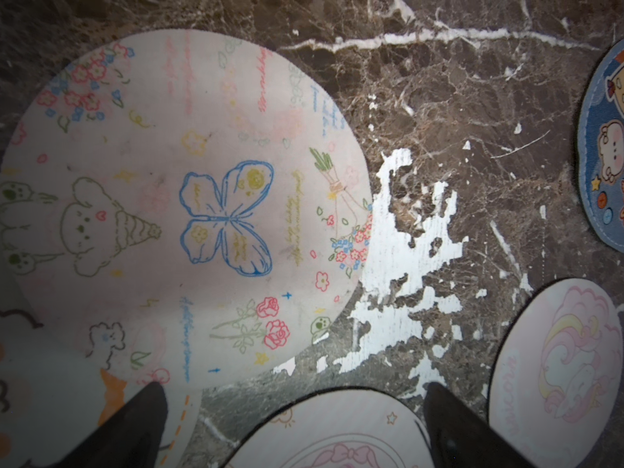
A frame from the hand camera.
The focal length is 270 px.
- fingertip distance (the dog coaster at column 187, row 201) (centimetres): 9.7
